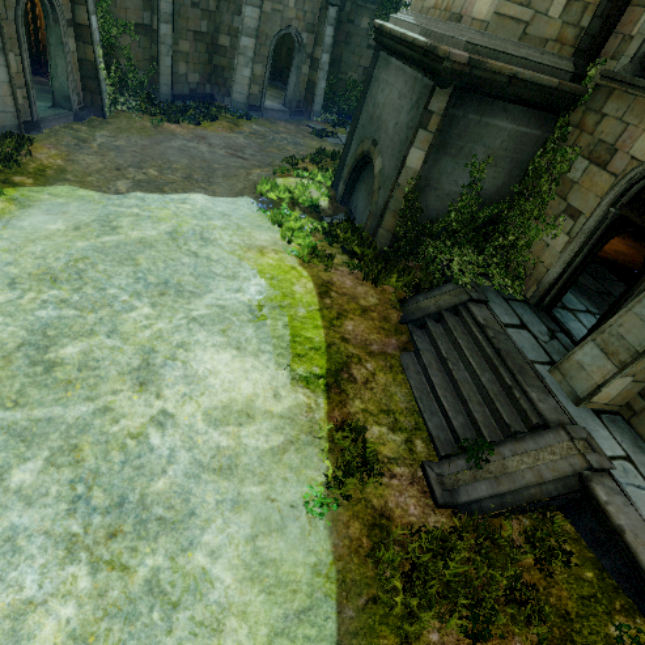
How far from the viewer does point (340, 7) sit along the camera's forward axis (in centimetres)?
2074

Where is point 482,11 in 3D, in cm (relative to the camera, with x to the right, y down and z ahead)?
(307, -606, 816)

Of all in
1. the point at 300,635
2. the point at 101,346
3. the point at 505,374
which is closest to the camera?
the point at 300,635

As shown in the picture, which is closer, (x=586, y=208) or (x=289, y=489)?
(x=289, y=489)

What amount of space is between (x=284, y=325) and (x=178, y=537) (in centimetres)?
408

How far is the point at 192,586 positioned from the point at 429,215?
9.01m

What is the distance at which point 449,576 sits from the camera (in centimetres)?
566

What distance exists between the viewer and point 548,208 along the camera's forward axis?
31.5ft

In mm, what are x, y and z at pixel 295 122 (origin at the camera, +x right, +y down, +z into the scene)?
(-1549, -10887, 22194)

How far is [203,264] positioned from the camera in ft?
28.8

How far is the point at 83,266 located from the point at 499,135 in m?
9.18

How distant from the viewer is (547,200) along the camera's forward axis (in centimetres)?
948

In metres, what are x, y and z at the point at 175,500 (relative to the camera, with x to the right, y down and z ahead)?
(-1.91, 2.29, 5.37)

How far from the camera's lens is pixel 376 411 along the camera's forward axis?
753 cm

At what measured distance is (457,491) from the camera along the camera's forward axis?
21.7 feet

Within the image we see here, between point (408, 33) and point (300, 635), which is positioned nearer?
point (300, 635)

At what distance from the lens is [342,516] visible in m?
5.92

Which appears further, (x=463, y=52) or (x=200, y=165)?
(x=200, y=165)

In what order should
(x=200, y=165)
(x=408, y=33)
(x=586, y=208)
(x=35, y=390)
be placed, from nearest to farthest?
1. (x=35, y=390)
2. (x=586, y=208)
3. (x=408, y=33)
4. (x=200, y=165)

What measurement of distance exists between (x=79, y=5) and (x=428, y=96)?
12412 millimetres

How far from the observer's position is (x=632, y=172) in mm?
7812

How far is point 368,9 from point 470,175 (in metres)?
17.6

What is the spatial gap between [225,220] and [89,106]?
30.2 ft
